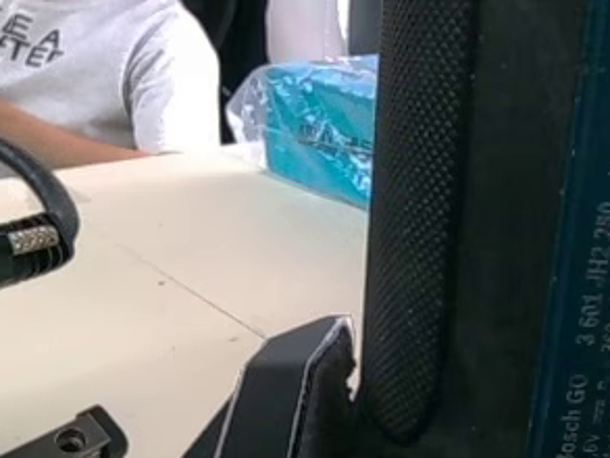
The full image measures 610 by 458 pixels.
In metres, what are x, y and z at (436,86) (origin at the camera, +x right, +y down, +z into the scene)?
(0.011, -0.011, 0.066)

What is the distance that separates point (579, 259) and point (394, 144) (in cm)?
1.9

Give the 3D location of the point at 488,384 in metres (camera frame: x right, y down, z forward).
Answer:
(0.015, 0.013, 0.067)

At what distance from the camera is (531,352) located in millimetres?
64

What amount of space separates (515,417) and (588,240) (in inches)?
0.65

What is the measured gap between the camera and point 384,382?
74mm

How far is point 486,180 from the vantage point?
0.209 ft

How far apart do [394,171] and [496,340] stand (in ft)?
0.056

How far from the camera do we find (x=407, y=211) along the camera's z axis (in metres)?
0.070

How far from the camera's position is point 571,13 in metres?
0.058

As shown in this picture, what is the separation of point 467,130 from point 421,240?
0.034 ft

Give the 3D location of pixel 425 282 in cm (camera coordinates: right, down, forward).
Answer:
(1.0, 0.5, 6.9)

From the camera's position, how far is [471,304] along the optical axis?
0.219 feet

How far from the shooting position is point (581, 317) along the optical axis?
0.205ft

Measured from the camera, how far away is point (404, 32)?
0.068m

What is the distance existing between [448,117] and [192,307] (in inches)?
15.98

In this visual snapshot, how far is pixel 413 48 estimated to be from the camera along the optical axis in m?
0.067

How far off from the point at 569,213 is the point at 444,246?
0.011m
